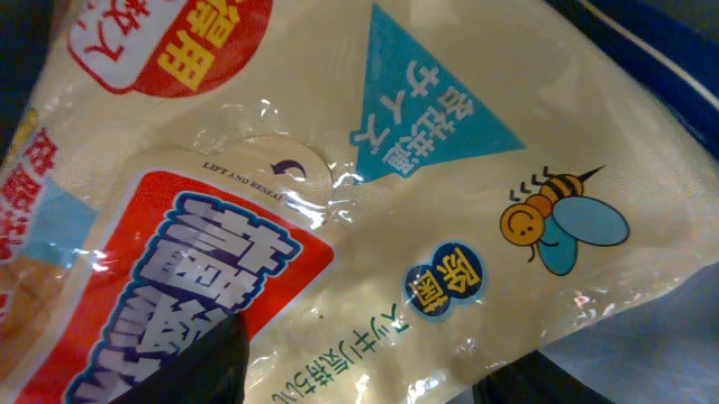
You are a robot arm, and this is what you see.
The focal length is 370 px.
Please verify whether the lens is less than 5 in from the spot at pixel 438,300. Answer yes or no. yes
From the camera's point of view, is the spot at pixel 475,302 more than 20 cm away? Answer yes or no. no
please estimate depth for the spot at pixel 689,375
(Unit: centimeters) around 8 cm
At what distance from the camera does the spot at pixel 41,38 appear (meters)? around 0.08 m
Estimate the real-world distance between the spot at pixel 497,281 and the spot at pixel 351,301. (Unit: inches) around 1 in
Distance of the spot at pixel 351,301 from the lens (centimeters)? around 7 cm
